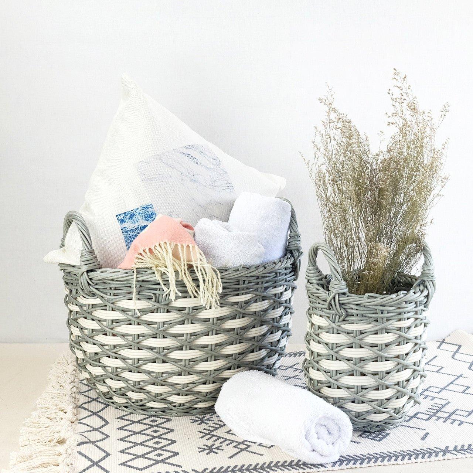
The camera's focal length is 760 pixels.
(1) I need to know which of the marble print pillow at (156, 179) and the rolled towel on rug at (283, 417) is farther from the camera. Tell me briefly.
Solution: The marble print pillow is more distant.
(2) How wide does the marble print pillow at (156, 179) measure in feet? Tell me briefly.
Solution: roughly 1.3 feet
